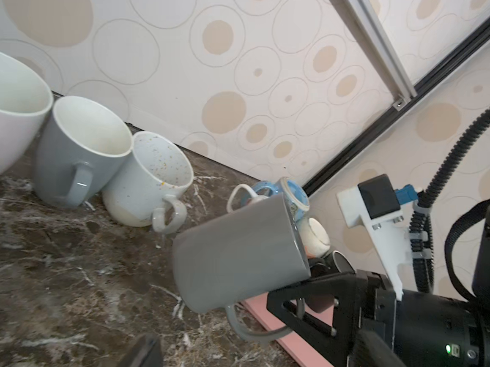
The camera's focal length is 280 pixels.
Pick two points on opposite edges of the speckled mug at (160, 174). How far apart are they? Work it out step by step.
True span ≈ 11.8 cm
Edge pixels: (132, 226), (176, 146)
Span in pixels = √((176 − 132)² + (226 − 146)²) = 91 px
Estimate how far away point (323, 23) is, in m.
0.56
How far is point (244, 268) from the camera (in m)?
0.24
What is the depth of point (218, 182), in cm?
62.6
